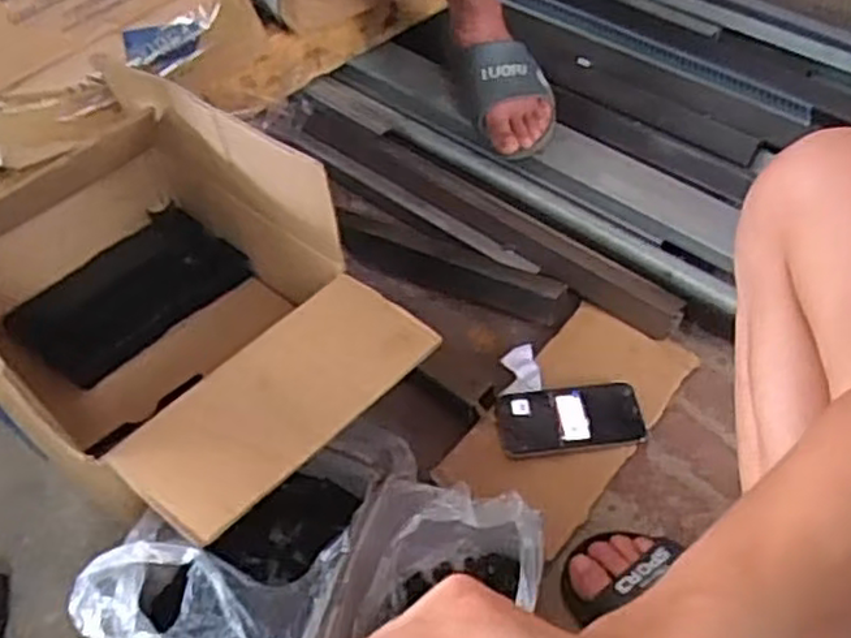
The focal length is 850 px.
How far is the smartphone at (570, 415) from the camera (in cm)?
85.8
